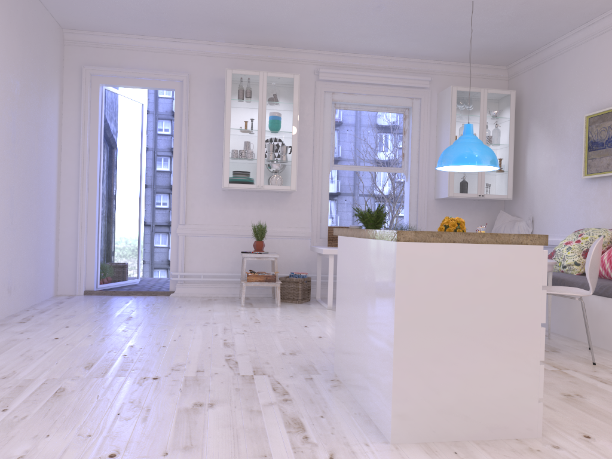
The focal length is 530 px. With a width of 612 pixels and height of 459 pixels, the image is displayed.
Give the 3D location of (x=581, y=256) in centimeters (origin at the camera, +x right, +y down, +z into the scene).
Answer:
(246, 24, 473)

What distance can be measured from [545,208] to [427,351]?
4.44 m

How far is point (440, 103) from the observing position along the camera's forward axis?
6.50 m

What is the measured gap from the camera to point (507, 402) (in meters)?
2.17

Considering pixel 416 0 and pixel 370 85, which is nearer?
pixel 416 0

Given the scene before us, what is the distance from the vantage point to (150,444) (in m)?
2.02

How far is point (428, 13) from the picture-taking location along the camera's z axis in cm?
511

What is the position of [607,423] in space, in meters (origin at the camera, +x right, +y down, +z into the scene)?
(1.36, 0.87, 2.39)

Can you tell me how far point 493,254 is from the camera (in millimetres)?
2150

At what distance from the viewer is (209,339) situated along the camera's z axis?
3859 millimetres

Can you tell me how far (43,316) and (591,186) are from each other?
524 centimetres

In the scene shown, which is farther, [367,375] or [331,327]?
[331,327]

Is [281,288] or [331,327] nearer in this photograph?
[331,327]

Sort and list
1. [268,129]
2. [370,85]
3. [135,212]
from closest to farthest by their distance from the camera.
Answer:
1. [268,129]
2. [370,85]
3. [135,212]

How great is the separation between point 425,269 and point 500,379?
0.56 m

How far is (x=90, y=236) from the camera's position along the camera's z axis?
5996mm

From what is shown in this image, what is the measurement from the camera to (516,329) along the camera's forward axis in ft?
7.12

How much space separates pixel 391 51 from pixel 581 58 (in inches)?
79.7

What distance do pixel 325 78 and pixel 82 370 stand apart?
175 inches

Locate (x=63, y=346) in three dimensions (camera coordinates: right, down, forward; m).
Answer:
(-1.61, 0.78, 3.51)

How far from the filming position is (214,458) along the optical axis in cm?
191

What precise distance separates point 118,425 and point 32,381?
0.86 m

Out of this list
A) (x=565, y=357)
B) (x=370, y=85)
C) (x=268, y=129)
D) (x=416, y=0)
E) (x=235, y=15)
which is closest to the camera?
(x=565, y=357)
